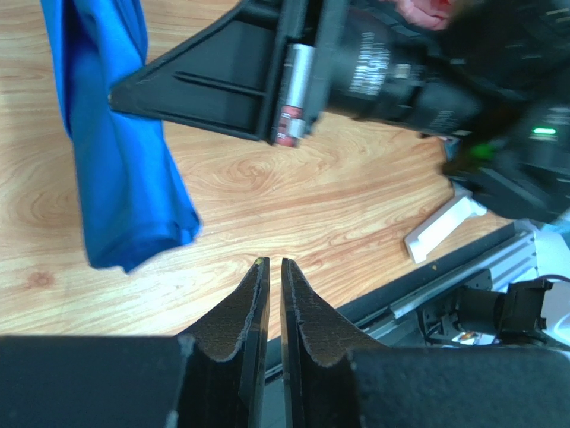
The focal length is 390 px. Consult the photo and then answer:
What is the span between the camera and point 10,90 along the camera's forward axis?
0.255 meters

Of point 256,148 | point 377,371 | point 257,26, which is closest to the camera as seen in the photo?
point 377,371

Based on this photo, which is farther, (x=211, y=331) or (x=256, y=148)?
(x=256, y=148)

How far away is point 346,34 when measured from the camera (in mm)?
188

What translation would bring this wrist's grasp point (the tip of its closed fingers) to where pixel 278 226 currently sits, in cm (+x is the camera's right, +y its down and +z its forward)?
(-0.3, -0.8, 24.2)

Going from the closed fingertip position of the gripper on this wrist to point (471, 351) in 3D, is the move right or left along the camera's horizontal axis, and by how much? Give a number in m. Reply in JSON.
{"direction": "right", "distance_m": 0.020}

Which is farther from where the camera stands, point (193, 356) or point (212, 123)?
point (212, 123)

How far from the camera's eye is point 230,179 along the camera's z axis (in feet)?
1.173

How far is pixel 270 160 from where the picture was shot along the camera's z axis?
386 mm

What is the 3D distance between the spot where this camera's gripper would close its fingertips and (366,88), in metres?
0.109

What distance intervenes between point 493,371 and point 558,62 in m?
0.188

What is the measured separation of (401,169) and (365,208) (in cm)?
8.9

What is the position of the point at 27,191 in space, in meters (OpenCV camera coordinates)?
(-0.177, -0.016, 0.259)

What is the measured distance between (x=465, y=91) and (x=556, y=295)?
36.1cm

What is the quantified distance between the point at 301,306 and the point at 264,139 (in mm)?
123

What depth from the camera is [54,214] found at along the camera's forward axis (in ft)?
0.883

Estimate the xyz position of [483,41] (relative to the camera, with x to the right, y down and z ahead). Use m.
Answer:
(0.088, -0.076, 0.172)

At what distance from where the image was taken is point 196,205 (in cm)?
33.6

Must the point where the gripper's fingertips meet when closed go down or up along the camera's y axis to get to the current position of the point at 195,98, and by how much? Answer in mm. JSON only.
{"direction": "up", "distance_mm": 80}

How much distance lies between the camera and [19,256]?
0.256m

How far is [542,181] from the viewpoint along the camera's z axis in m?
0.213

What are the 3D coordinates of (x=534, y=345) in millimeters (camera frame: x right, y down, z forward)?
(303, 159, 467)

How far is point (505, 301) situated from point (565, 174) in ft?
1.219

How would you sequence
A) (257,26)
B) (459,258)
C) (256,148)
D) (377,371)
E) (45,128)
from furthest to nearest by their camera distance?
(459,258)
(256,148)
(45,128)
(257,26)
(377,371)

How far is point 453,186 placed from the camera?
1.940 ft

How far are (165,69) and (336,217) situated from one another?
0.931 feet

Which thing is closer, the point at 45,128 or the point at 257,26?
the point at 257,26
